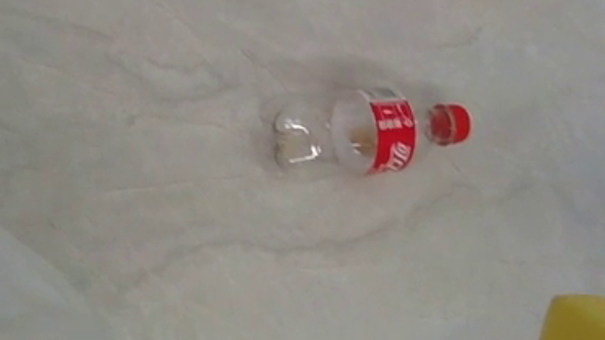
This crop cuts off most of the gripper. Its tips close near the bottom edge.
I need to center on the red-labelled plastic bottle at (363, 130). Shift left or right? I'd say right.
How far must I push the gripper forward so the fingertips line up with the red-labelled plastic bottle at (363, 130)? About 31.0 cm.
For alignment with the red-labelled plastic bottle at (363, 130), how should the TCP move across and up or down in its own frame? You'd move 10.1 cm right and 14.4 cm down.
